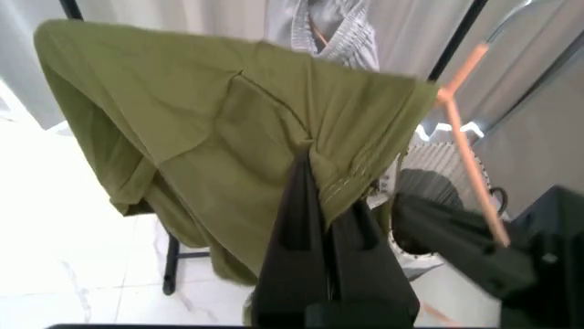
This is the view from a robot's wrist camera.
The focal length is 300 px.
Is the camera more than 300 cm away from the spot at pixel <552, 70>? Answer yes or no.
No
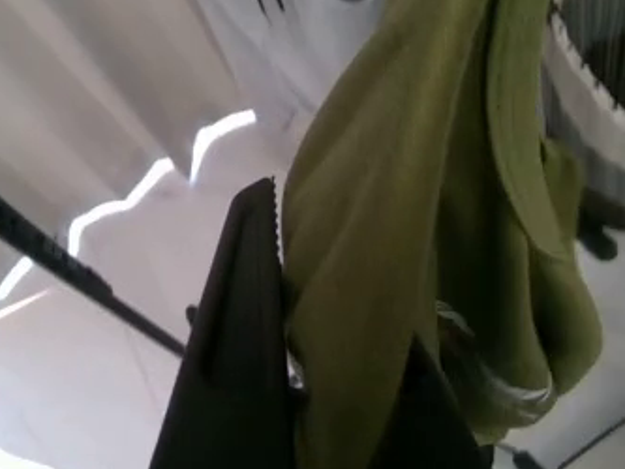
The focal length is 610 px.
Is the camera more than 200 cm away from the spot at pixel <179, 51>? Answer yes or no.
No
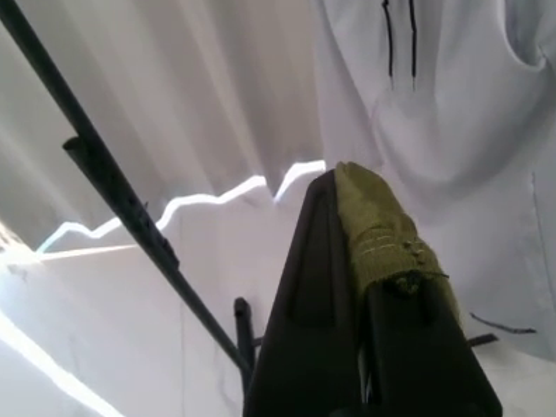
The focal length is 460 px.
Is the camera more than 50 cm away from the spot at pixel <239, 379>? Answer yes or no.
Yes
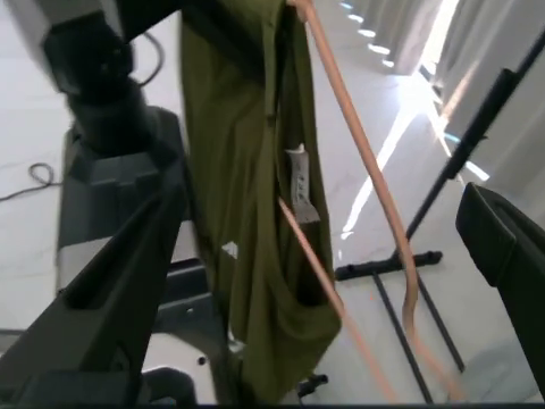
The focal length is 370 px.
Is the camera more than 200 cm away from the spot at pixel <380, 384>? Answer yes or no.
No
